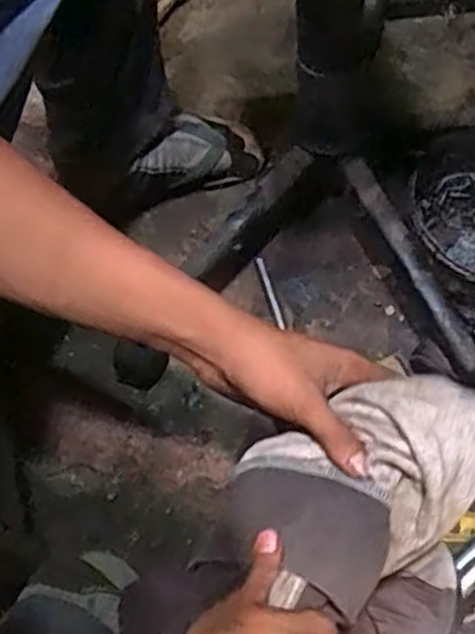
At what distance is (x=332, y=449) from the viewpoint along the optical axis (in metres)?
0.44

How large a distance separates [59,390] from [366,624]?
1.321 ft

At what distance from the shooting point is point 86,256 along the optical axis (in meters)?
0.45

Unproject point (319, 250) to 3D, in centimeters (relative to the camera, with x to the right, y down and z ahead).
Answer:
(9.7, -7.8, 85.8)

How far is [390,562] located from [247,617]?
9.6 centimetres

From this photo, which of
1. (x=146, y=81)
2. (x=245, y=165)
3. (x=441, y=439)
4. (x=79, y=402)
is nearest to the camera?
(x=441, y=439)

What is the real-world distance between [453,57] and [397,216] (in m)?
0.29

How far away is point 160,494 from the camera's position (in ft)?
2.50

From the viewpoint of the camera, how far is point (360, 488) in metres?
0.43

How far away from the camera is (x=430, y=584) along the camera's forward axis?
21.75 inches

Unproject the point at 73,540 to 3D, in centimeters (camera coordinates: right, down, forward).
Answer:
(-16.7, 22.8, 74.3)

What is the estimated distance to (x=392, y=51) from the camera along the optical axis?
93.2 cm

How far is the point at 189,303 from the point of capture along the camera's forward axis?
45.5cm

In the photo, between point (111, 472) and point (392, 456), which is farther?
point (111, 472)

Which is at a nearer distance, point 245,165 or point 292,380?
point 292,380

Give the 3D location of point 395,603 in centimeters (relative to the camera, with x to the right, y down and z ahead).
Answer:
(12.3, 22.2, 55.9)

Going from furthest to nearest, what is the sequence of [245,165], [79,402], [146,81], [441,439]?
1. [245,165]
2. [79,402]
3. [146,81]
4. [441,439]

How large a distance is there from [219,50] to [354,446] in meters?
0.69

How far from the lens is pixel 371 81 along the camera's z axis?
91.3 cm

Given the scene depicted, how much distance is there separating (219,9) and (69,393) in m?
0.56

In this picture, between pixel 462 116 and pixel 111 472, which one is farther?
pixel 462 116

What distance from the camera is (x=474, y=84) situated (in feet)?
3.02
